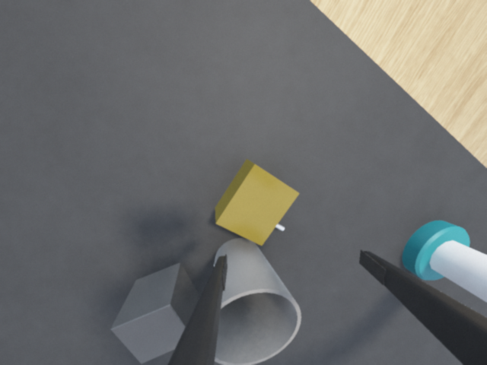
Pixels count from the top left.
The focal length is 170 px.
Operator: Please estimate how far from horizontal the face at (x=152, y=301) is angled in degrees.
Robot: about 90 deg
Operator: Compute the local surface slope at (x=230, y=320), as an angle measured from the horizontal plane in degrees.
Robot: about 81 deg
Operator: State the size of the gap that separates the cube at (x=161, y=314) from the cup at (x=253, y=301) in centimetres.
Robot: about 2.6 cm
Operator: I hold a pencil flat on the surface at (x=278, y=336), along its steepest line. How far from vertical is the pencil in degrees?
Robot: about 9 deg
